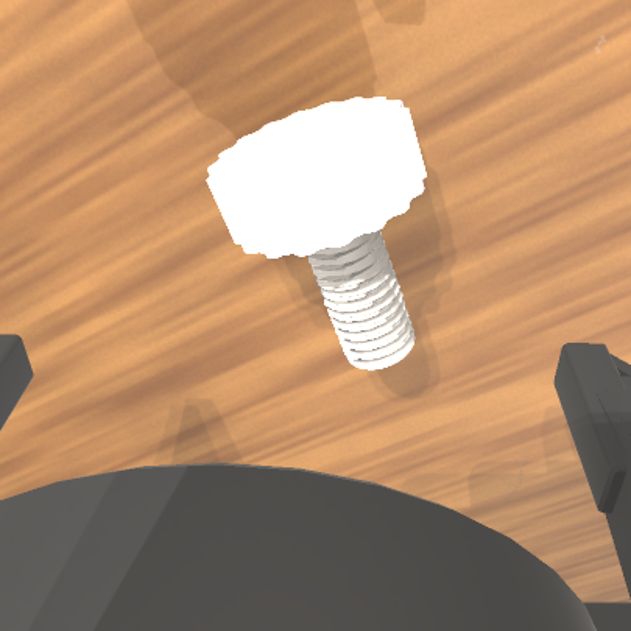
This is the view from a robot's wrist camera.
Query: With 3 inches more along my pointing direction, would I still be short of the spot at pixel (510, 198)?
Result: Nope.
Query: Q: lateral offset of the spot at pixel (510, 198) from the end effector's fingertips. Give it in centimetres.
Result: Right 4.4 centimetres.
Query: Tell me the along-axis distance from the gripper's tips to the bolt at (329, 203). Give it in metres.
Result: 0.008 metres.
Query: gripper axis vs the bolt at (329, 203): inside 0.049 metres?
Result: Yep.
